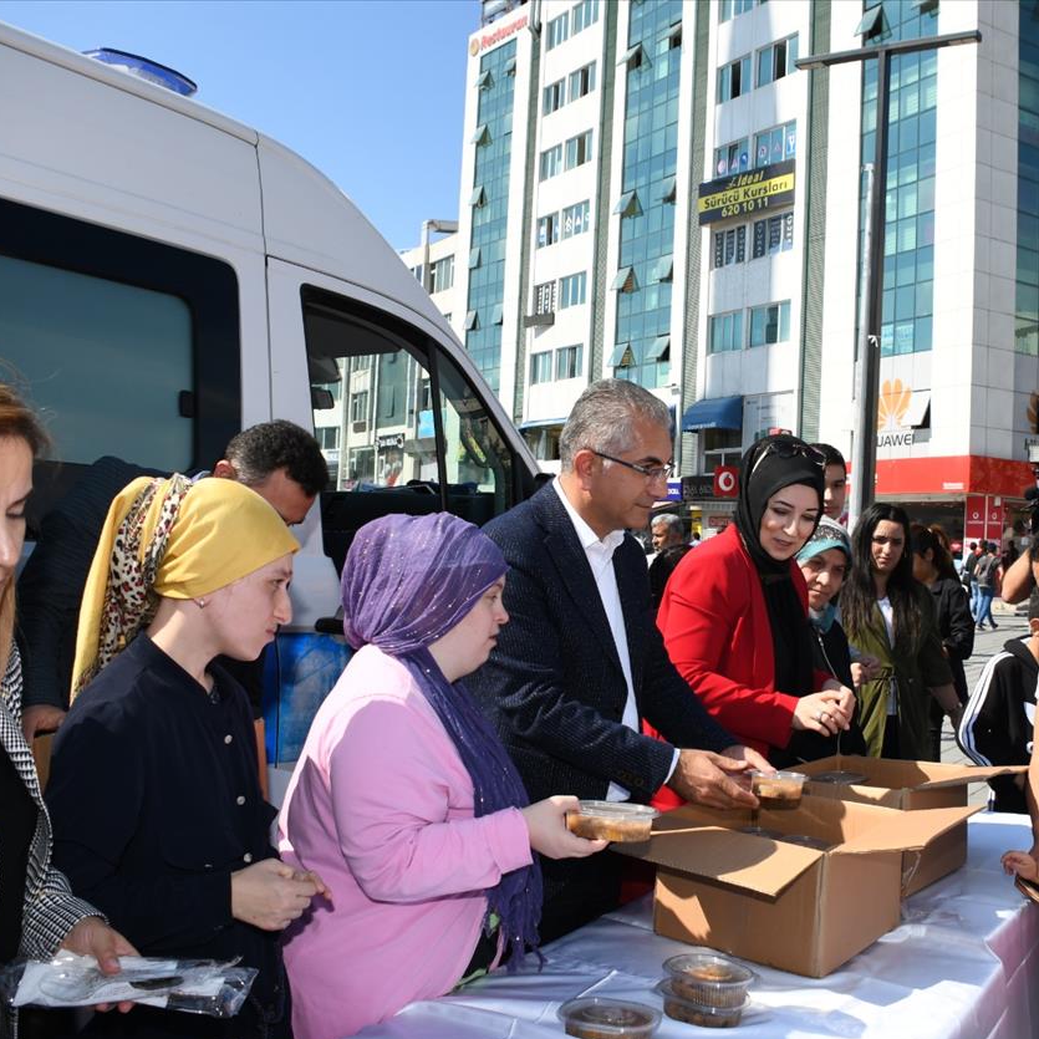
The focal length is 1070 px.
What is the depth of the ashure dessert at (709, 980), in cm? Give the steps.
Edge pixels: (663, 968), (753, 983)
Actual size ≈ 16.7 cm
Size in pixels = √((753 − 663)² + (983 − 968)²) = 91 px
Distance from the camera = focal length × actual size / size in pixels = 1070 × 16.7 / 91 = 196.4 cm
